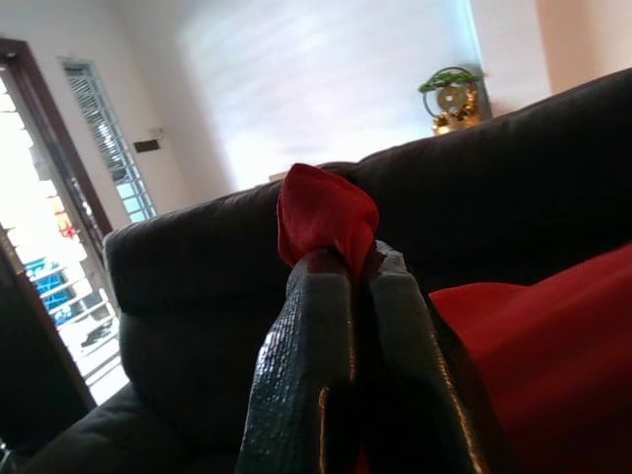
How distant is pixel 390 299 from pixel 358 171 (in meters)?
0.689

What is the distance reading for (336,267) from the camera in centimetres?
7.6

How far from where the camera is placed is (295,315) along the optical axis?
0.063 m

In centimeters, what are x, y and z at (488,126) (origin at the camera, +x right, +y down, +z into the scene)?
(26.4, -16.7, 62.8)

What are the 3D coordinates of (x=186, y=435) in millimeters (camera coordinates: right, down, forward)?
(-281, 426, 839)

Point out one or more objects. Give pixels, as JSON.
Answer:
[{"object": "distant wall ornament", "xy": [450, 99]}]

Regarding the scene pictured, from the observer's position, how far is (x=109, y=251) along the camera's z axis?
92.3cm

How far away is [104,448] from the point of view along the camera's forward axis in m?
0.802

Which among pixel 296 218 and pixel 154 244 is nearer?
pixel 296 218

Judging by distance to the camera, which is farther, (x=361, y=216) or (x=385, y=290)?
(x=361, y=216)

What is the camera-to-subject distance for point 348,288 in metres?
0.068

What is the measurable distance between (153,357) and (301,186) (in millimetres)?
903

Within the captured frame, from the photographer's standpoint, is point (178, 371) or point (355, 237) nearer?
point (355, 237)

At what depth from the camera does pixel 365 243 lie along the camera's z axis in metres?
0.084

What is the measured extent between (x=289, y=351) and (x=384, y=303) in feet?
0.058

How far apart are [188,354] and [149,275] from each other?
19.2 centimetres

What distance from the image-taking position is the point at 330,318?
0.202 feet

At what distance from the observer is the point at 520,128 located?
1.935ft
